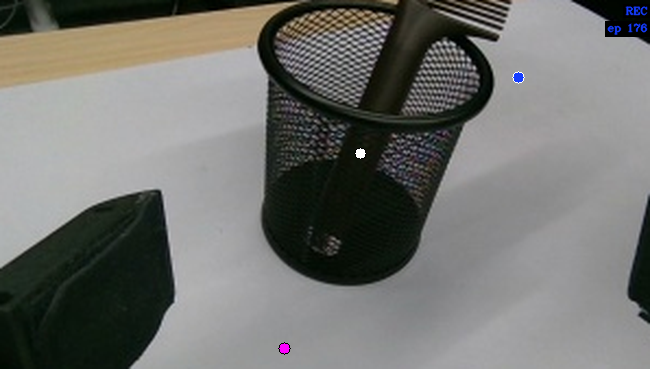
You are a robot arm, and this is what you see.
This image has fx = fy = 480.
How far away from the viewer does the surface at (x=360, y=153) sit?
The surface at (x=360, y=153) sits about 6.6 inches away.
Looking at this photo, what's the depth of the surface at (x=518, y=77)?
15.1 inches, roughly.
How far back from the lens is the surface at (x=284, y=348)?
Approximately 7.8 inches.
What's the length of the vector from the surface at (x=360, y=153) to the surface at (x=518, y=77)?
Close to 10.7 inches.
